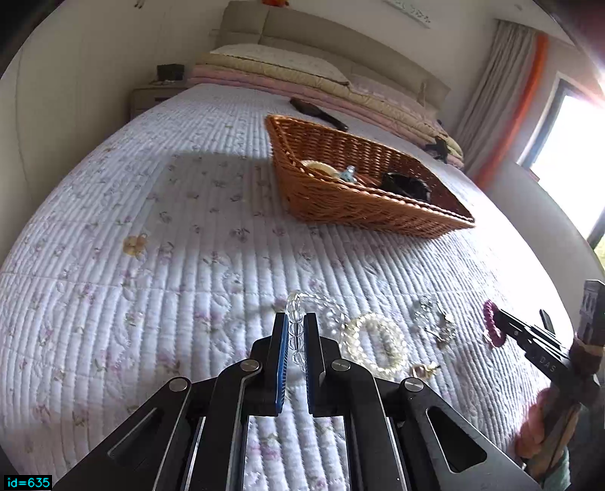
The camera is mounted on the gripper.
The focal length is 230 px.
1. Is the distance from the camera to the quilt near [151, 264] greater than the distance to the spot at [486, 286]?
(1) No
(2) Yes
1
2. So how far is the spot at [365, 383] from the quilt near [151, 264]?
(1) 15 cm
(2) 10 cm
1
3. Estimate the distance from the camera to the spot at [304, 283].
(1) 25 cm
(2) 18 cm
2
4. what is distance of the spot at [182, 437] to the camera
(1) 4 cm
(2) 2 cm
1
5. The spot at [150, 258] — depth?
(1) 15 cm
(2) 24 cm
1
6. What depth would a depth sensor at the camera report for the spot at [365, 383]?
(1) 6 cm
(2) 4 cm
1
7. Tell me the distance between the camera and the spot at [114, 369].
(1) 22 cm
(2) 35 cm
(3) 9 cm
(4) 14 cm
3
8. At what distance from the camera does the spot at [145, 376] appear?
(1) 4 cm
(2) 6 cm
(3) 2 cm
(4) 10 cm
4
